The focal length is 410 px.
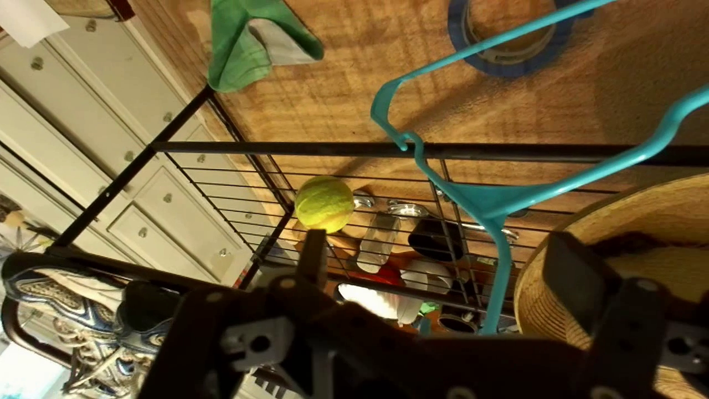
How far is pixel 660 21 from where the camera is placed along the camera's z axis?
0.333 metres

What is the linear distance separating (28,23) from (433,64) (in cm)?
142.0

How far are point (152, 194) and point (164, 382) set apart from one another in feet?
6.284

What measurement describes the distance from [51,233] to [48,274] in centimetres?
151.8

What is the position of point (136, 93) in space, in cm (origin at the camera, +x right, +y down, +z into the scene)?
(-94.3, -45.7, 173.7)

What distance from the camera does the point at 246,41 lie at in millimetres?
496

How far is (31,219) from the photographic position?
151.8 centimetres

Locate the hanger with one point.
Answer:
(488,204)

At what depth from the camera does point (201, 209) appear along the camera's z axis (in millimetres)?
2015

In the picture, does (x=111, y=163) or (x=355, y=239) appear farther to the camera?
(x=111, y=163)

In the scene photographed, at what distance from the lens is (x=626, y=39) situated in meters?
0.354

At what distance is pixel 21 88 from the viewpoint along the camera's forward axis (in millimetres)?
1389

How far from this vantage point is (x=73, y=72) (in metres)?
1.528

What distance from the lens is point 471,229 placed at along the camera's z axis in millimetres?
645

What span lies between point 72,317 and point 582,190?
21.82 inches

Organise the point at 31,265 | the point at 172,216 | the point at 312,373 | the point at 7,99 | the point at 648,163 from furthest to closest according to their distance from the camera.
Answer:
1. the point at 172,216
2. the point at 7,99
3. the point at 31,265
4. the point at 648,163
5. the point at 312,373

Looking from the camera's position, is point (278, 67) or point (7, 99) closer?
point (278, 67)

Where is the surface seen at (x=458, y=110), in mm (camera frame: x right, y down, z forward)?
(120, -108, 483)
